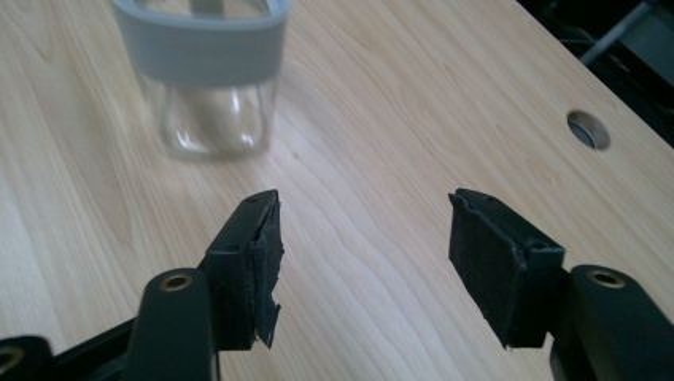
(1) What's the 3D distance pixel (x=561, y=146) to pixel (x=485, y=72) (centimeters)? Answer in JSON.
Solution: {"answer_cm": 10.1}
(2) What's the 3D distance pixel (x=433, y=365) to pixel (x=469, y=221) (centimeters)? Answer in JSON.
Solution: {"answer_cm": 14.6}
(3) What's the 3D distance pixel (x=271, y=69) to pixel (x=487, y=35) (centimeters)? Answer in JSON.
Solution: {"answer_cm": 30.1}
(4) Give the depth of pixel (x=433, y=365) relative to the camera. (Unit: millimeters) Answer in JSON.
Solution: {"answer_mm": 199}
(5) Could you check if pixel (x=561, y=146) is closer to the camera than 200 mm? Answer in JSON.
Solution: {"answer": false}
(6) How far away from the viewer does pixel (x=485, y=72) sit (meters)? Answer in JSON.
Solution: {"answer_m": 0.340}
